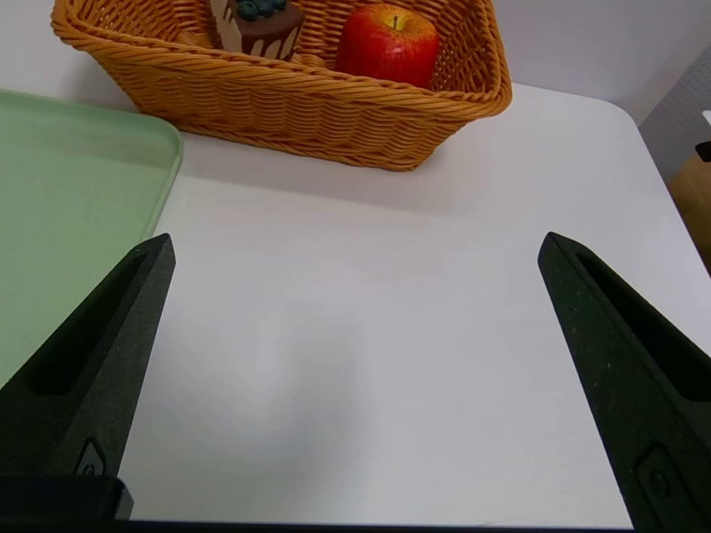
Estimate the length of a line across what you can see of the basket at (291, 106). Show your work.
Actual span ≈ 26.3 cm
Edges: (118, 85), (509, 85)
Span in the image = 509 - 118 = 391 px
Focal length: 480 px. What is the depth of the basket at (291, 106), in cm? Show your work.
Depth = focal length * actual span / span in the image = 480 * 26.3 / 391 = 32.3 cm
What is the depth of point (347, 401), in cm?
26.0
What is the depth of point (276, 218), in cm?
33.5
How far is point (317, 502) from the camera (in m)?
0.227
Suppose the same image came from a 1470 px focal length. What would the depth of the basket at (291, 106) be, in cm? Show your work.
Depth = focal length * actual span / span in the image = 1470 * 26.3 / 391 = 98.9 cm
